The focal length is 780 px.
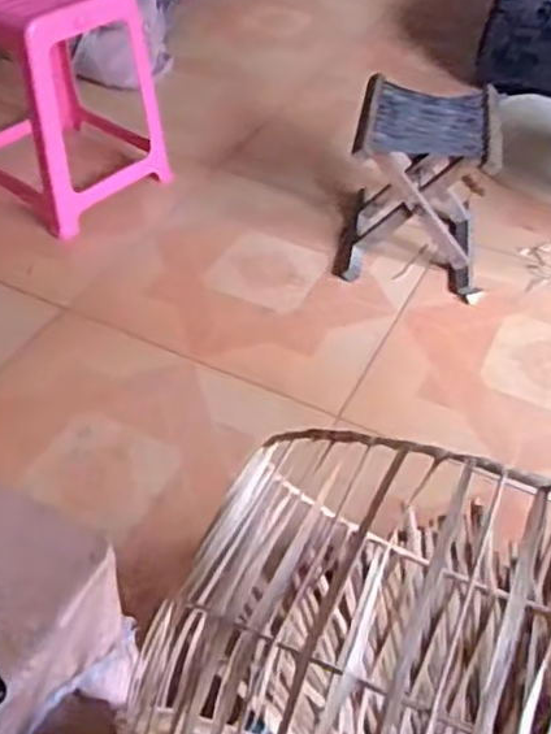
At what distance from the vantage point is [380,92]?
155.7 cm

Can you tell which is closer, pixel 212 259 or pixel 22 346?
pixel 22 346

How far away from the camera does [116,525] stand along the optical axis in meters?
1.21

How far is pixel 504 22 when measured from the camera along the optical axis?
2.08m

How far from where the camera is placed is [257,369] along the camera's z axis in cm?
148.7

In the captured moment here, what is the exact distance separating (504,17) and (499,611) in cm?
172.3

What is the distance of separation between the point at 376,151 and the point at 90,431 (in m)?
0.73

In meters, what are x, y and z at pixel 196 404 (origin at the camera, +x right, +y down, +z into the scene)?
(-0.142, 0.066, 1.415)

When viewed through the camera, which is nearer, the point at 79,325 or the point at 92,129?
the point at 79,325

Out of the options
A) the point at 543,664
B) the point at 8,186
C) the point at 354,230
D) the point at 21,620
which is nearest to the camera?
the point at 21,620

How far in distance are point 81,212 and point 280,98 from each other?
2.441 feet

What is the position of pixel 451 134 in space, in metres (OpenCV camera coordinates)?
(0.333, -0.441, 1.460)

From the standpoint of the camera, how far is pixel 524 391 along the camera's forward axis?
1436 mm

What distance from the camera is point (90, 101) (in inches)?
80.71

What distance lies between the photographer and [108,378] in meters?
1.43

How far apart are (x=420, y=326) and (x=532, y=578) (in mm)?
671

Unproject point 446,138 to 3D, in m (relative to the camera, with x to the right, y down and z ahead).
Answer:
(0.321, -0.431, 1.450)

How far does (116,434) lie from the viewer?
1.36 meters

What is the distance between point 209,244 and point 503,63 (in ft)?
3.46

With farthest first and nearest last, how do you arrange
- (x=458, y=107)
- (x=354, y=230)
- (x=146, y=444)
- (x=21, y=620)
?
(x=354, y=230), (x=458, y=107), (x=146, y=444), (x=21, y=620)

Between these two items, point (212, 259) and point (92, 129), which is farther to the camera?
point (92, 129)

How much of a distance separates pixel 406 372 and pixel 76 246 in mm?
746

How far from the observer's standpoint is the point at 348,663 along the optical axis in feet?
3.08
